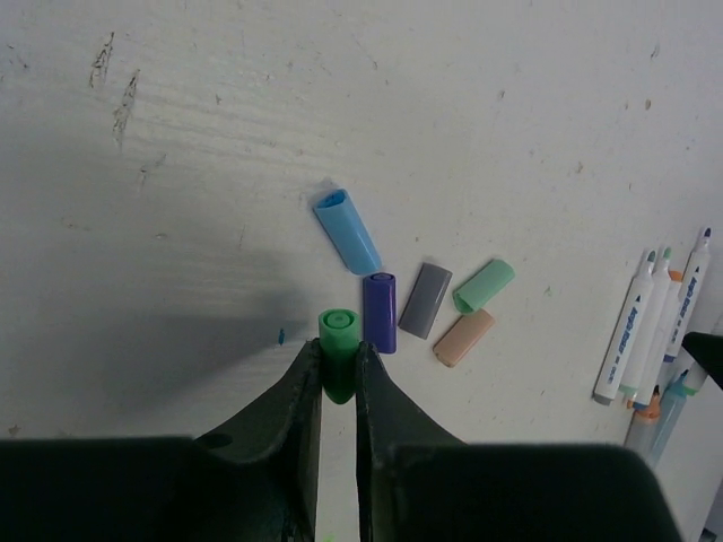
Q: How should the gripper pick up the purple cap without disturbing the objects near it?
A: It should approach from above and close gently on the cap's long sides, taking care not to push the neighbouring caps.
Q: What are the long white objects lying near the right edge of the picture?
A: Marker pens.
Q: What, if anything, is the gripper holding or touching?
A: The gripper is holding a green marker cap between its fingertips.
